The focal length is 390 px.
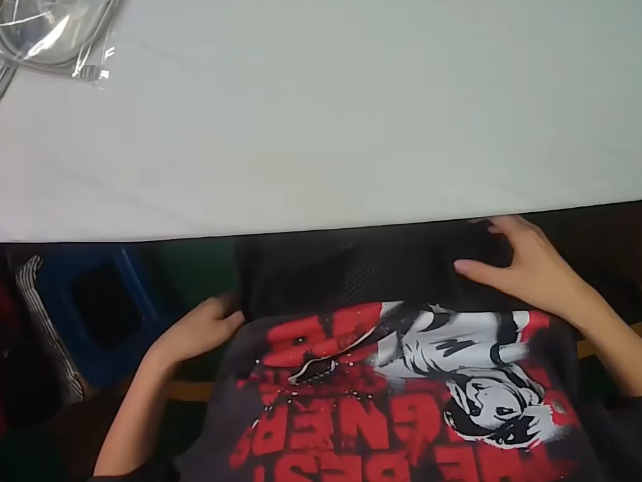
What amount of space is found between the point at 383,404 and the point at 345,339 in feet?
0.256

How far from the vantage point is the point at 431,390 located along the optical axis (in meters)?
0.260

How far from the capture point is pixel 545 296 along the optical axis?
29.1 cm

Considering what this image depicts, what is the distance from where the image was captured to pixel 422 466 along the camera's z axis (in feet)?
0.677

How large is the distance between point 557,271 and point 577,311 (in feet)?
0.137

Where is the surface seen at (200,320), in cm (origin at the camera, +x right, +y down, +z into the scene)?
(-12.7, 8.5, 39.4)

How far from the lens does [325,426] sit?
0.239 metres

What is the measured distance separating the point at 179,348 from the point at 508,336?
315mm

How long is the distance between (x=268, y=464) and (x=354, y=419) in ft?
0.211

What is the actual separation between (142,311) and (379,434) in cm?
83.7

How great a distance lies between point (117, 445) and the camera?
1.049 ft

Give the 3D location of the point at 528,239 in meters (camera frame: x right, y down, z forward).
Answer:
(0.172, 0.002, 0.293)

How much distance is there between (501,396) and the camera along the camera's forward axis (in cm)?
24.8

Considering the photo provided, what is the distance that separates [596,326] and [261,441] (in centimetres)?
28.5

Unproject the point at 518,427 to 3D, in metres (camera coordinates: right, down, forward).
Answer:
(0.129, 0.132, 0.221)

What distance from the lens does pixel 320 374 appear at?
1.100 ft

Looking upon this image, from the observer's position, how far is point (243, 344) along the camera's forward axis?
1.273 feet

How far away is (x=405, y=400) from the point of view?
0.252 m
